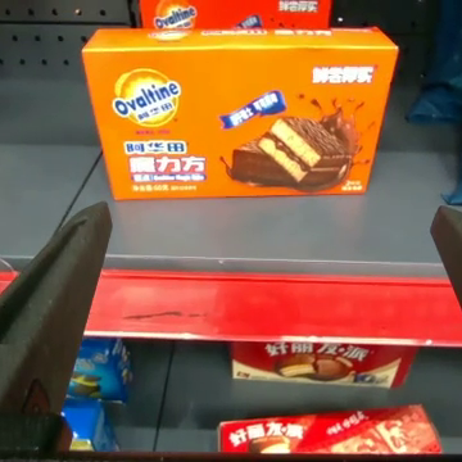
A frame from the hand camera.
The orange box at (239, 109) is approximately eleven centimetres in width.
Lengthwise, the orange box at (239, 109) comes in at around eighteen centimetres.
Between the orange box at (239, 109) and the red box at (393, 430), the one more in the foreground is the orange box.
